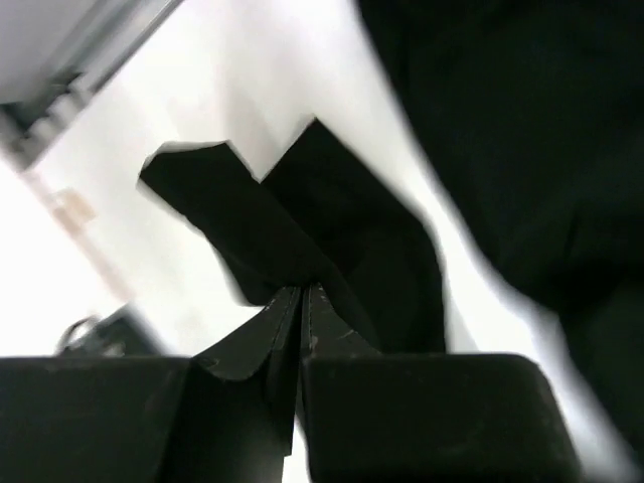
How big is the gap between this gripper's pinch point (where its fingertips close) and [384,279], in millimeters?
118

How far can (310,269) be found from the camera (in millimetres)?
159

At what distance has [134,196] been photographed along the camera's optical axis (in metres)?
0.297

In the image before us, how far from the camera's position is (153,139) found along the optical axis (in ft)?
0.909

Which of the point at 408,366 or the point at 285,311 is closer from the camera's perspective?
the point at 408,366

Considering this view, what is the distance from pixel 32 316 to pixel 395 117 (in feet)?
1.251

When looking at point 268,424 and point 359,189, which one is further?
point 359,189

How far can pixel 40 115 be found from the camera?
1.042 ft

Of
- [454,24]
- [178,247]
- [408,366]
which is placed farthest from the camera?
[178,247]

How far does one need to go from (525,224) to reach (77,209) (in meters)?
0.329

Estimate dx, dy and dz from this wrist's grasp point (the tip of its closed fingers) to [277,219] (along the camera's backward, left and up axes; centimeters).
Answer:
(-2.4, 1.4, 2.6)

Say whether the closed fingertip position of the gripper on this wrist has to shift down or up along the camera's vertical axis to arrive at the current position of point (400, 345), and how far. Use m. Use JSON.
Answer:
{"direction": "down", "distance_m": 0.053}

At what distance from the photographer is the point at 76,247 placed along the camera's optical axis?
327 millimetres

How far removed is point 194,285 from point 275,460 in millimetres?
261

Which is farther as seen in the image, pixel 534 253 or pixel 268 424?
pixel 534 253

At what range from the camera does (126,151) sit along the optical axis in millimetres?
285

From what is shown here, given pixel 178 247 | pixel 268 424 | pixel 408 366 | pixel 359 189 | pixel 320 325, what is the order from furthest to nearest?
1. pixel 178 247
2. pixel 359 189
3. pixel 320 325
4. pixel 268 424
5. pixel 408 366

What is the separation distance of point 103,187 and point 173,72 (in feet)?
0.356

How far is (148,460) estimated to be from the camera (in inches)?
1.08

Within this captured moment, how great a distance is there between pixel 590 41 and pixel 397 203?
128mm

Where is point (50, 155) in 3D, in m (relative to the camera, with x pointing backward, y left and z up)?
(-0.301, 0.210, 0.066)

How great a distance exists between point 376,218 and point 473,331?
0.107 metres

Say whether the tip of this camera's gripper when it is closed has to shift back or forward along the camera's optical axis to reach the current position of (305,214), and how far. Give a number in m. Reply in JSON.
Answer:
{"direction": "forward", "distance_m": 0.111}

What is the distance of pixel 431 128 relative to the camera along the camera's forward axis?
0.755 ft

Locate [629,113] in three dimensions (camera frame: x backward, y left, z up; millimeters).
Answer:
(-195, -157, 65)

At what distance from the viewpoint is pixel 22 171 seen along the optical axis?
1.041ft

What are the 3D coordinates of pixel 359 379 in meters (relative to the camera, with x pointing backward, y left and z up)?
(-0.031, -0.003, -0.011)
